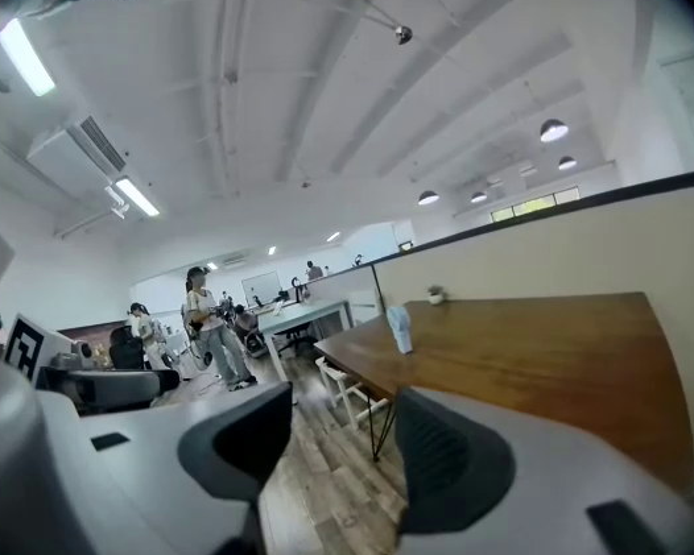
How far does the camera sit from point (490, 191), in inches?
approx. 197.5 inches

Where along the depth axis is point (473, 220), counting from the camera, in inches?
approx. 218.7 inches

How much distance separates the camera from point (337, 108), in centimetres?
approx. 273.8 centimetres

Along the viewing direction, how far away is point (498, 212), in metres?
approx. 5.131 metres

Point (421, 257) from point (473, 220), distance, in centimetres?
approx. 606.6 centimetres

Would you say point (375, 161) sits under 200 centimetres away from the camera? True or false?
false

